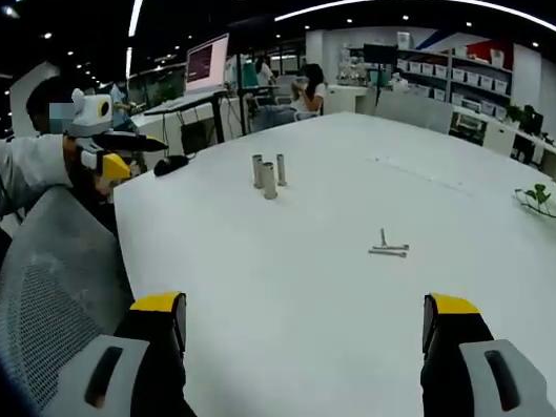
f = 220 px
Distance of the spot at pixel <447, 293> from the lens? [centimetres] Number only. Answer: 19.2
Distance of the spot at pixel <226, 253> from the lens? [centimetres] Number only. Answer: 29.2
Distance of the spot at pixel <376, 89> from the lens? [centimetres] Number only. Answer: 337.2
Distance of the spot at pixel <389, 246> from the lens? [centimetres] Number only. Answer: 27.4
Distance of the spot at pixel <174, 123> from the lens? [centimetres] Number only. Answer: 181.0
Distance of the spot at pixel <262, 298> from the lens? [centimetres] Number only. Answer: 23.0
